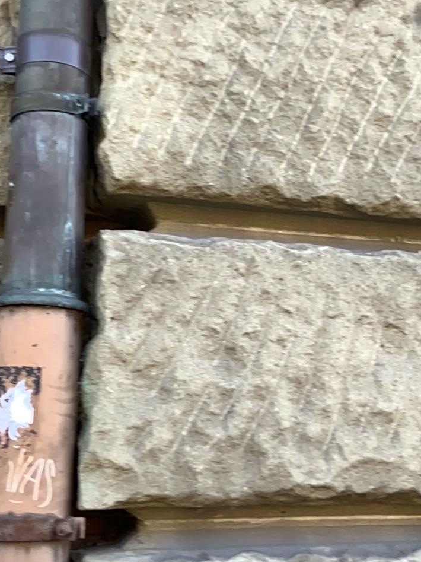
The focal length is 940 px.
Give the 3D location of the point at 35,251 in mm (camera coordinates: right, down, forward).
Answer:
(-282, -49, 1540)

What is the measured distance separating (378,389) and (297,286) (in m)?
0.22

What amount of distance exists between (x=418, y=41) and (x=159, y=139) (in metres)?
0.55

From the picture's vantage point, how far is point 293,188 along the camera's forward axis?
1.64 meters

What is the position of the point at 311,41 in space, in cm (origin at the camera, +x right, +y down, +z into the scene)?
(18, -43, 168)

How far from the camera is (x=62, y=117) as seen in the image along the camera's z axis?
1580 millimetres

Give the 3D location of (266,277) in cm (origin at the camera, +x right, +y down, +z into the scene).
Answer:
(9, -1, 156)

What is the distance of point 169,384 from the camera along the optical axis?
1497mm

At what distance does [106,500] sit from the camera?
1468mm

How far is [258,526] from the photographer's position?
158cm

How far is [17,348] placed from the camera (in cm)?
146

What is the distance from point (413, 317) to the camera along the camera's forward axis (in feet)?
5.35

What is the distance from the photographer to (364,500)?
63.6 inches

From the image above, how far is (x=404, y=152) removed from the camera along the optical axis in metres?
1.70
